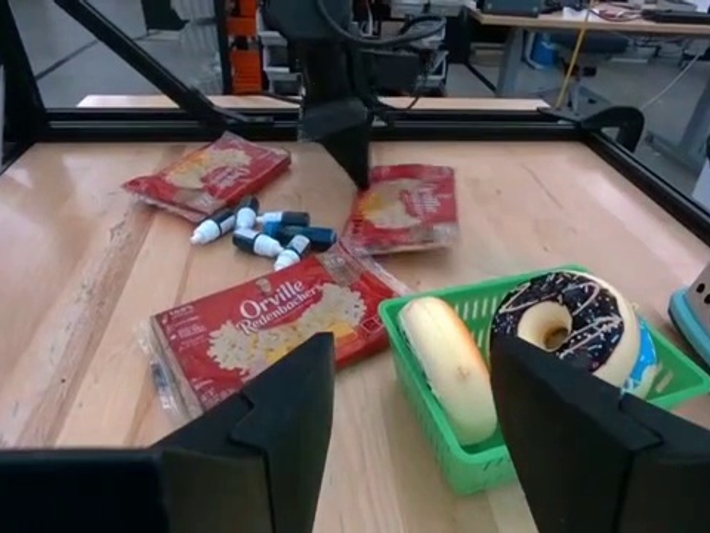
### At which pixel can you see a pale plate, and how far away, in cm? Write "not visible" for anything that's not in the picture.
not visible

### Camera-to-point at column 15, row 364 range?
~31.2 centimetres.

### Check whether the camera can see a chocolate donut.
Yes.

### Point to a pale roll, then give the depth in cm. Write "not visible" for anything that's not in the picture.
column 451, row 363, 22.7 centimetres

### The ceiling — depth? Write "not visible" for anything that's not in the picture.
not visible

